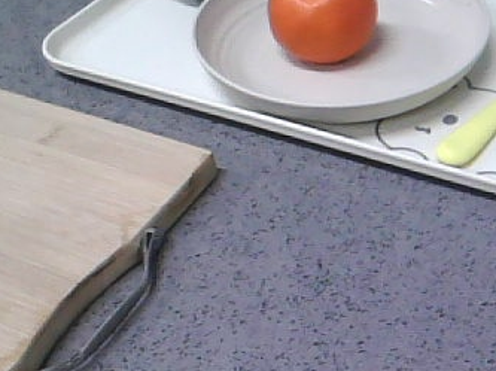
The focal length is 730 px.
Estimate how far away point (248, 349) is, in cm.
34.6
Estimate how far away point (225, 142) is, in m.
0.46
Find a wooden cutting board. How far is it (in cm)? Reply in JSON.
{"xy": [18, 201], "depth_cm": 39.9}
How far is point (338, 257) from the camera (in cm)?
38.5
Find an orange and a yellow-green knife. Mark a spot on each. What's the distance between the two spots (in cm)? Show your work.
Orange: pixel (322, 2), depth ≈ 45.6 cm
Yellow-green knife: pixel (459, 149), depth ≈ 42.6 cm
Difference across the image ≈ 12.6 cm
Depth difference = 45.6 - 42.6 = 3.0 cm
Distance = sqrt(difference across the image^2 + depth difference^2) = sqrt(12.6^2 + 3.0^2) = 13.0 cm
